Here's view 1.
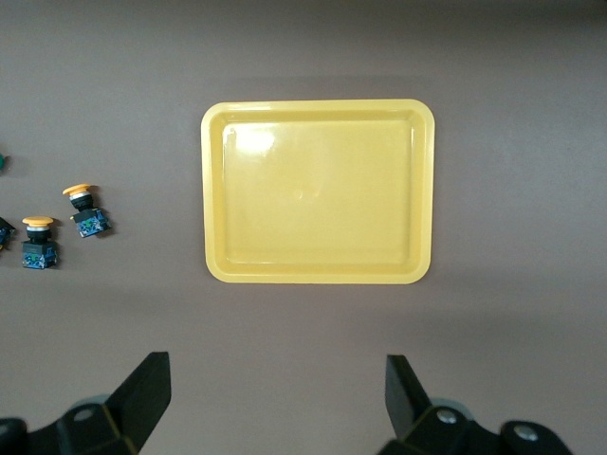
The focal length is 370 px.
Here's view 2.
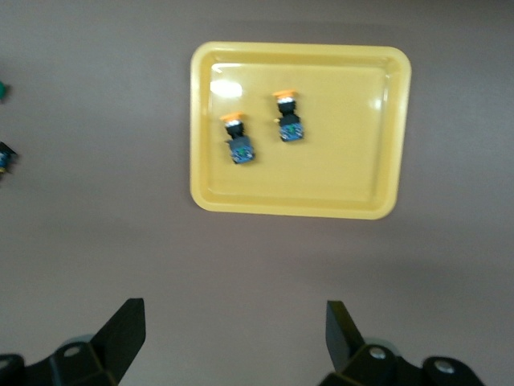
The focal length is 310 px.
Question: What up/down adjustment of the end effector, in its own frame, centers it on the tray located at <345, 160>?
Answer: 0.074 meters up.

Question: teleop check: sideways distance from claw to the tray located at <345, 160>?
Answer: 0.159 meters right.

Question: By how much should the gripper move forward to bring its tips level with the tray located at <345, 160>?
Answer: 0.363 meters.

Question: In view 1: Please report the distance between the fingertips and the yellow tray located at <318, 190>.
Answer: 0.414 meters.

